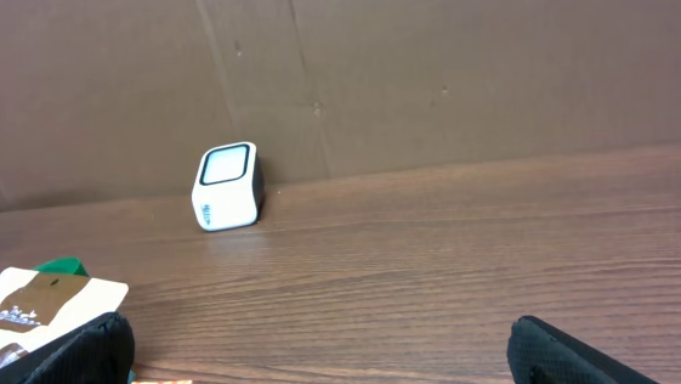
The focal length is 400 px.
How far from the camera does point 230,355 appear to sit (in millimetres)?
343

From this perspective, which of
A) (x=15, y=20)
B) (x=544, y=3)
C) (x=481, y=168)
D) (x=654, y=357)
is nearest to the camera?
(x=654, y=357)

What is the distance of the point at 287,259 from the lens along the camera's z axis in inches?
18.28

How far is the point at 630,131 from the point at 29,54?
97.3 centimetres

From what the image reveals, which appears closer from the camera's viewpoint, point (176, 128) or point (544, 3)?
point (544, 3)

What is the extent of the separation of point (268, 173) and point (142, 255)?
0.24m

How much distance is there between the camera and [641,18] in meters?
0.49

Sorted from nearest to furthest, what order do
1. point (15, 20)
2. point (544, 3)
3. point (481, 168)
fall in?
point (544, 3), point (481, 168), point (15, 20)

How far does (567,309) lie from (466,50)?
358 mm

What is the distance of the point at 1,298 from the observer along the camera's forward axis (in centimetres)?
33.2

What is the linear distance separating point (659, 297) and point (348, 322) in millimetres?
249

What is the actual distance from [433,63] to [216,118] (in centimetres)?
35.9

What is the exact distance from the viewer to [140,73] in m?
0.65

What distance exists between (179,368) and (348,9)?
47.9cm

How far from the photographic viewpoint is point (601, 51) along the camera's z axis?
0.51 m

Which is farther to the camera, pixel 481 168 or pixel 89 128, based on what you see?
pixel 89 128

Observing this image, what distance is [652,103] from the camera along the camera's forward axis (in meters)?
0.53

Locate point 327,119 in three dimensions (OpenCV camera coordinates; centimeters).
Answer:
(-2.2, -11.4, 62.1)

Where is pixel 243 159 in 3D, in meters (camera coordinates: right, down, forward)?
(-0.144, -0.048, 0.578)

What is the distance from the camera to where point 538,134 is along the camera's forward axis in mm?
574

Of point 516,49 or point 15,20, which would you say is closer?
point 516,49

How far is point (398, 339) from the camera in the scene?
328mm

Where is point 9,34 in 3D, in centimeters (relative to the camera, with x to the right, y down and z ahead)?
(-58.5, -27.8, 66.0)
